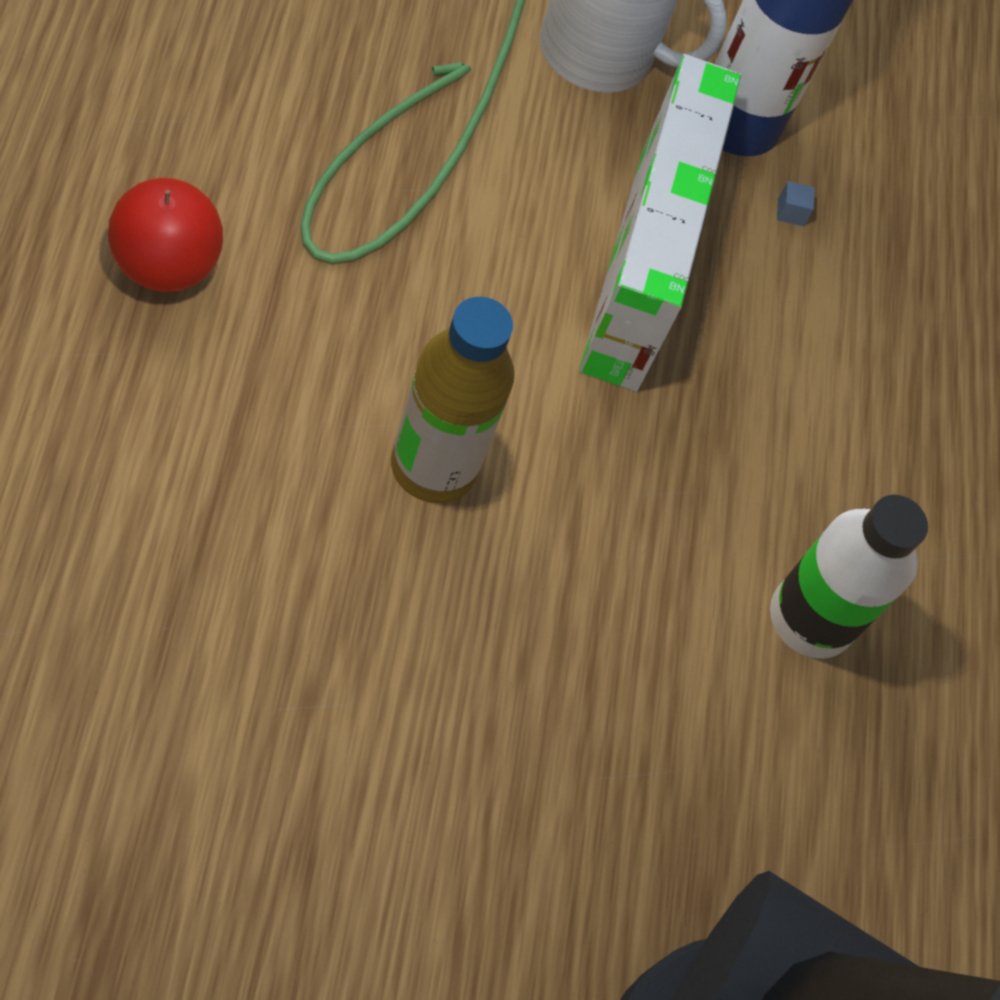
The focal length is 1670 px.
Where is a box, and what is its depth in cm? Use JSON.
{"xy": [661, 224], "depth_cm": 93.8}
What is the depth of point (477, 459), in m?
0.902
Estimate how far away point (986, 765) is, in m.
0.926
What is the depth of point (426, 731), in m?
0.870
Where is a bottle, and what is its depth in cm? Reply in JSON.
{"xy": [455, 403], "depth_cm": 84.2}
